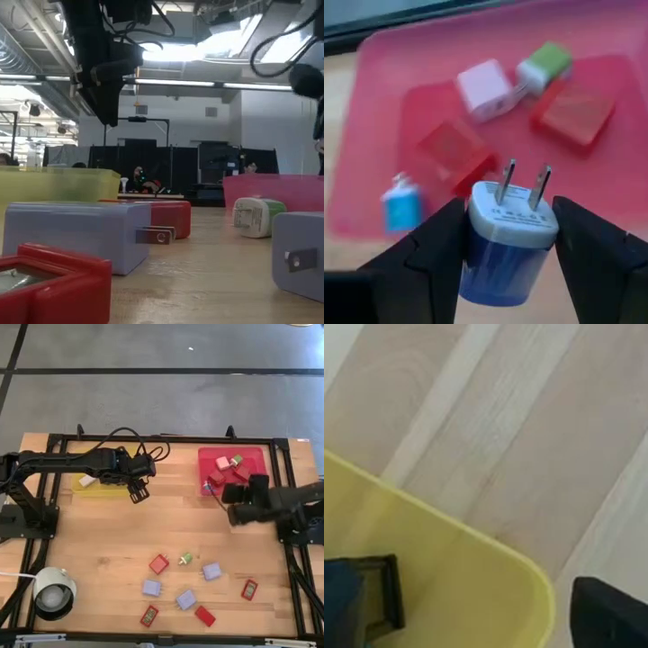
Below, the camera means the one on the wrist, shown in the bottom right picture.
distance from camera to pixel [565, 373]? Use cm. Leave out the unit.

25.8

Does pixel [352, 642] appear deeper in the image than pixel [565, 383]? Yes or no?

no

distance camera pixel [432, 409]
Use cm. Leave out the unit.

26.6

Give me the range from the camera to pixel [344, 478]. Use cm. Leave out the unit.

27.0

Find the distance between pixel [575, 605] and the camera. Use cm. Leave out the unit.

10.6

